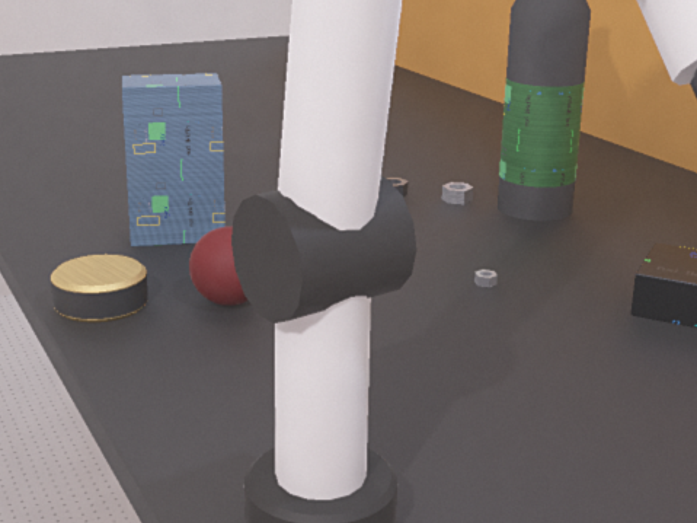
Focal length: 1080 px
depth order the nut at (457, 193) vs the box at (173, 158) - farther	The nut.
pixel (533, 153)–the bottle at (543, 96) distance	65 millimetres.
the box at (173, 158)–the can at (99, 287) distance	213 millimetres.
